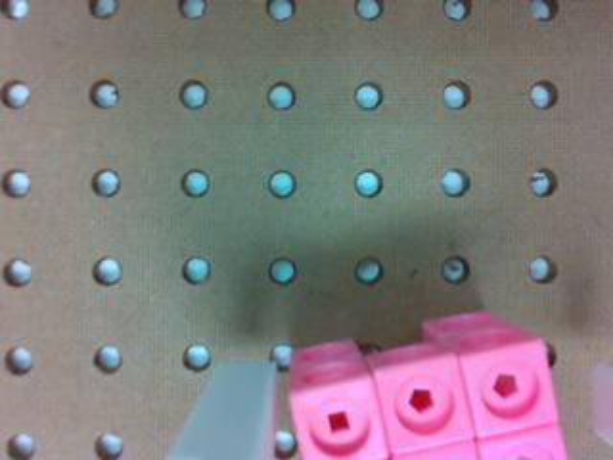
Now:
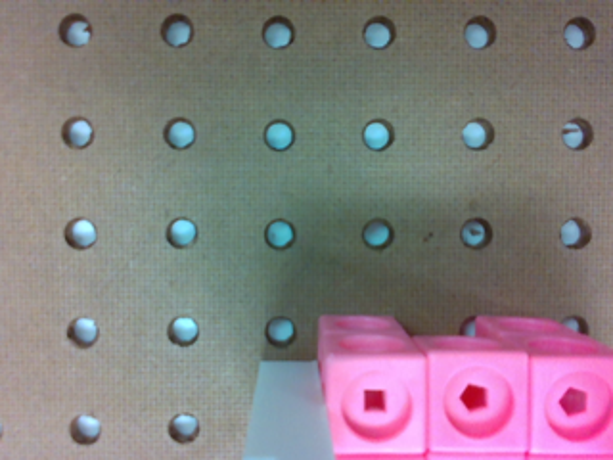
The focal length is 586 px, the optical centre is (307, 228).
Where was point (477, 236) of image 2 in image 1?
[457, 272]
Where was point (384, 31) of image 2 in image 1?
[373, 94]
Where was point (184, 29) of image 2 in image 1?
[200, 93]
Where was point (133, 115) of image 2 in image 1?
[154, 168]
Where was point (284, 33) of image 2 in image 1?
[286, 96]
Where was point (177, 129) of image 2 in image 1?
[192, 179]
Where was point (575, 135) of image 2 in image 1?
[542, 182]
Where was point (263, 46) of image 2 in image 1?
[268, 108]
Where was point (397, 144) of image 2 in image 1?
[385, 192]
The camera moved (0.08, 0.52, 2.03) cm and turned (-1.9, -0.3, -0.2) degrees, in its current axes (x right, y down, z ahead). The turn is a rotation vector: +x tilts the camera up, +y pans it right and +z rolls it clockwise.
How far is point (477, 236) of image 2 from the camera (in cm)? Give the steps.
Match in image 1: (457, 272)
Lens distortion: small
Corrected for the turn = (457, 272) rotated by (1.9, 0.3, 0.2) degrees = (460, 253)
Shift in x = 460 - 477 = -17 px
Pixels from centre = 460 - 307 = 153 px
Depth = (focal length × move right - pixels from centre × move ahead) / shift = (586 × 0.08 - 153 × 2.03) / (-17) = (46.88 - 310.59) / (-17) = -263.71 / (-17) = 15.5 cm
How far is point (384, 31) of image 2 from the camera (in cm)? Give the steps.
Match in image 1: (373, 94)
Lens distortion: small
Corrected for the turn = (373, 94) rotated by (1.9, 0.3, 0.2) degrees = (377, 74)
Shift in y = 74 - 31 = 43 px
Pixels from centre = 74 - 228 = -154 px
Depth = (focal length × move down - pixels from centre × move ahead) / shift = (586 × 0.52 - (-154) × 2.03) / 43 = (304.72 - (-312.62)) / 43 = 617.34 / 43 = 14.4 cm
